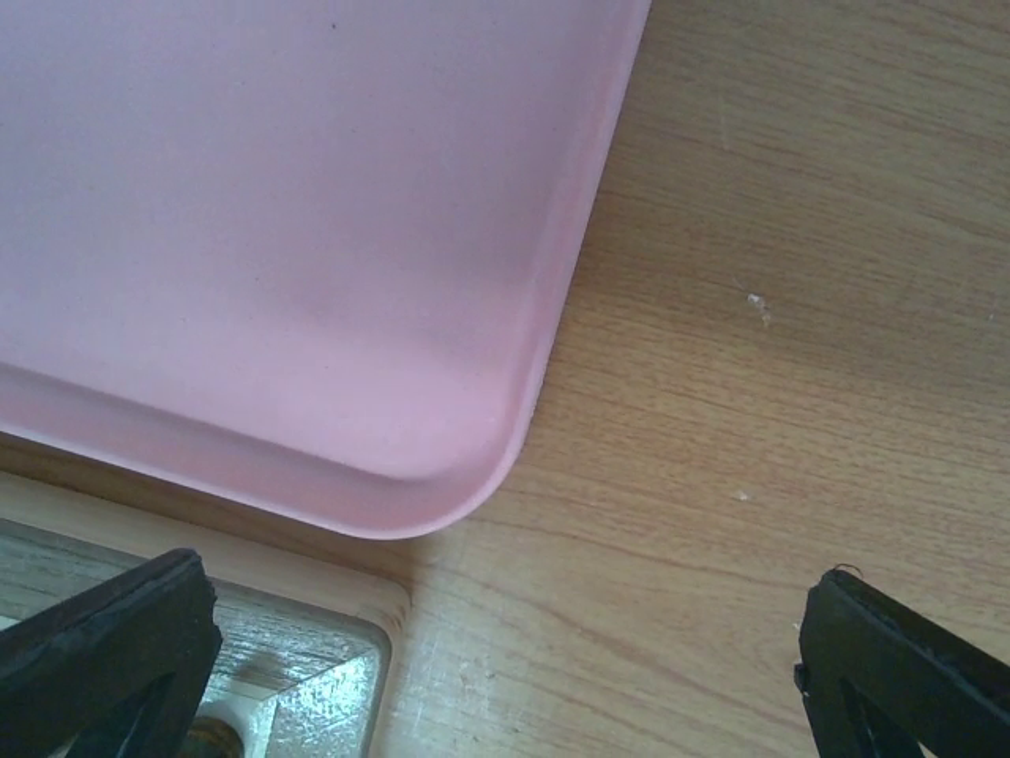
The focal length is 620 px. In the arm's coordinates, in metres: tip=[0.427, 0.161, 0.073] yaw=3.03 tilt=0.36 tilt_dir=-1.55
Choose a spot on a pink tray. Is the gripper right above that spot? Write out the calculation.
Pink tray: at (292, 221)
Spot straight below the gripper: (526, 492)
Offset right in the picture ≈ -0.057 m
Offset up in the picture ≈ 0.066 m
Picture right, in the arm's axes = (cos(yaw), sin(yaw)) = (cos(3.03), sin(3.03)) = (-0.994, 0.111)
Picture up, in the arm's axes = (-sin(yaw), cos(yaw)) = (-0.111, -0.994)
Move = offset right · picture right + offset up · picture up = -0.057 · (-0.994, 0.111) + 0.066 · (-0.111, -0.994) = (0.049, -0.072) m
Goal = tip + move = (0.427, 0.161) + (0.049, -0.072) = (0.476, 0.089) m
Distance to move = √(0.049² + (-0.072)²) = 0.087 m
Lined up (within 0.02 m)? 0.087 ≥ 0.02, so no
